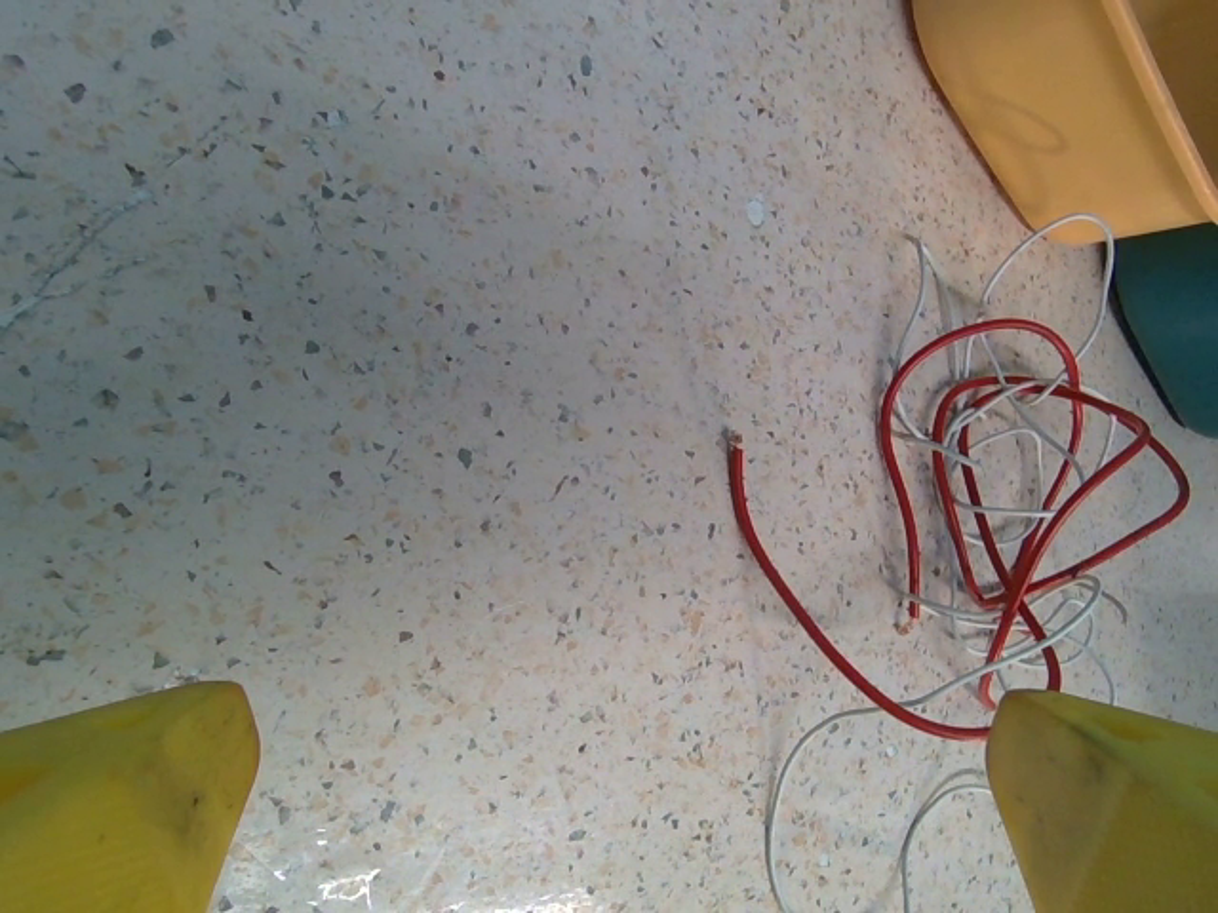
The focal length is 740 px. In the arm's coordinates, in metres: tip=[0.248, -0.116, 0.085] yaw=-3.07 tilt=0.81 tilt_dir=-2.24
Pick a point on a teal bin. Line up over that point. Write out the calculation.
Teal bin: at (1169, 267)
Spot straight below the gripper: (413, 647)
Error right in the picture ≈ 0.311 m
Error up in the picture ≈ 0.135 m
Picture right, in the arm's axes = (cos(yaw), sin(yaw)) = (cos(-3.07), sin(-3.07)) = (-0.997, -0.072)
Picture up, in the arm's axes = (-sin(yaw), cos(yaw)) = (0.072, -0.997)
Move = error right × picture right + error up × picture up = 0.311 × (-0.997, -0.072) + 0.135 × (0.072, -0.997) = (-0.300, -0.157) m
Goal = tip + move = (0.248, -0.116) + (-0.300, -0.157) = (-0.052, -0.273) m
Length of the move = √((-0.300)² + (-0.157)²) = 0.339 m
Already lined up (within 0.02 m)? 0.339 ≥ 0.02, so no
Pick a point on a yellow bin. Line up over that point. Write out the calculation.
Yellow bin: at (1085, 99)
Spot straight below the gripper: (413, 647)
Error right in the picture ≈ 0.198 m
Error up in the picture ≈ 0.162 m
Picture right, in the arm's axes = (cos(yaw), sin(yaw)) = (cos(-3.07), sin(-3.07)) = (-0.997, -0.072)
Picture up, in the arm's axes = (-sin(yaw), cos(yaw)) = (0.072, -0.997)
Move = error right × picture right + error up × picture up = 0.198 × (-0.997, -0.072) + 0.162 × (0.072, -0.997) = (-0.186, -0.176) m
Goal = tip + move = (0.248, -0.116) + (-0.186, -0.176) = (0.062, -0.292) m
Length of the move = √((-0.186)² + (-0.176)²) = 0.256 m
Already lined up (within 0.02 m)? 0.256 ≥ 0.02, so no
